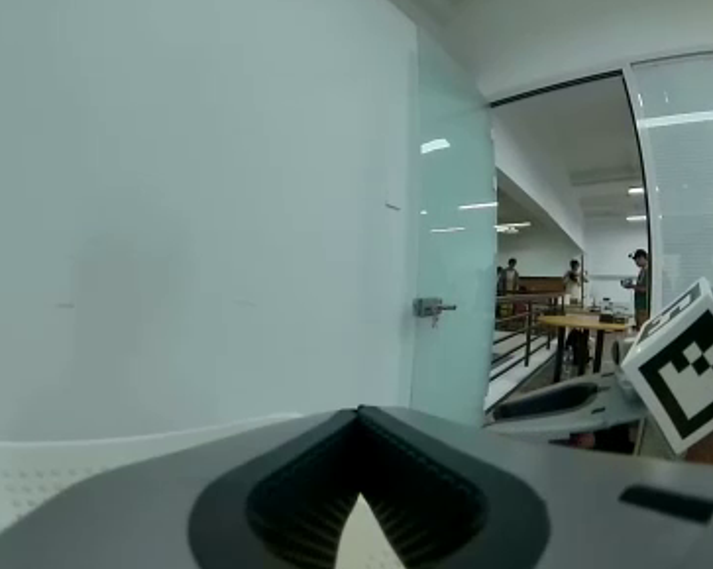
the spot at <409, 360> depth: 133.3 centimetres
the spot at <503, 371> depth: 372.5 centimetres
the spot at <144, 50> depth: 52.5 centimetres
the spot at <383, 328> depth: 120.2 centimetres
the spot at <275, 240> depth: 85.2 centimetres
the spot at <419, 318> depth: 126.3 centimetres
